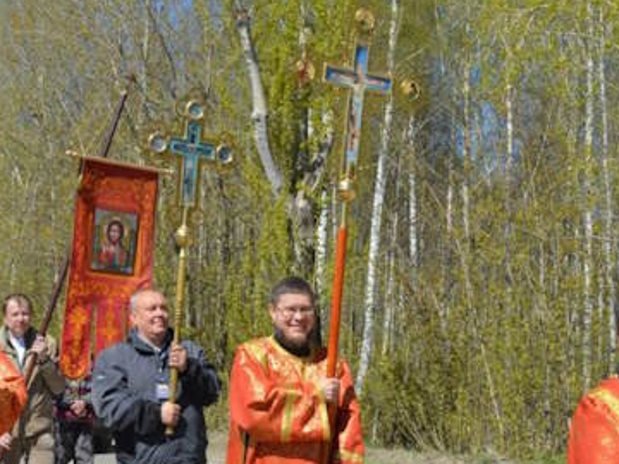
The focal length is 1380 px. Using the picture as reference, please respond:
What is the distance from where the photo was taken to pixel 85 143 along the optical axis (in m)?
30.1

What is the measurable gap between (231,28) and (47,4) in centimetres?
857

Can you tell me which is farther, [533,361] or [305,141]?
[305,141]

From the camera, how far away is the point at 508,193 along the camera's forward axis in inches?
823

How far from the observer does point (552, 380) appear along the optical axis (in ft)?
63.7

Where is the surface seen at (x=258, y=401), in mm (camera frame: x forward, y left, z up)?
(6049, 224, -746)

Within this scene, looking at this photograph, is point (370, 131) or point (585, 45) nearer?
point (585, 45)

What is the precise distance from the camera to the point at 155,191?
10760 millimetres

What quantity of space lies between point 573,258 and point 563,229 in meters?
0.44

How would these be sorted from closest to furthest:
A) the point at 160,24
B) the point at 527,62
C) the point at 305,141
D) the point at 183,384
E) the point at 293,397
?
the point at 293,397 < the point at 183,384 < the point at 527,62 < the point at 305,141 < the point at 160,24

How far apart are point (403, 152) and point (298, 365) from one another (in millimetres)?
25275

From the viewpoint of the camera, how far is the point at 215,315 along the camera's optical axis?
28.6 meters

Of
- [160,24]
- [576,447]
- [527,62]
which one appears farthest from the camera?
[160,24]

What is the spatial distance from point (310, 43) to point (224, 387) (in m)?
7.19

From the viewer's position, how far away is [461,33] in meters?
30.6

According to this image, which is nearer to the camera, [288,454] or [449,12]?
[288,454]

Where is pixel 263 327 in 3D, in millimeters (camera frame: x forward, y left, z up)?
(23951, 795, -1661)

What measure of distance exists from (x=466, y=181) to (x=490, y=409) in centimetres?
601

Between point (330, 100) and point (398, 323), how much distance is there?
406 cm

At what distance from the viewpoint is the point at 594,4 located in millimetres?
16331

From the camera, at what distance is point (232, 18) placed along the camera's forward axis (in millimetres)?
23881

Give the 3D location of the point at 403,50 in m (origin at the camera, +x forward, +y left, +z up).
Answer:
(30.56, -2.04, 3.95)

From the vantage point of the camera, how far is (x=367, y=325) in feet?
76.2
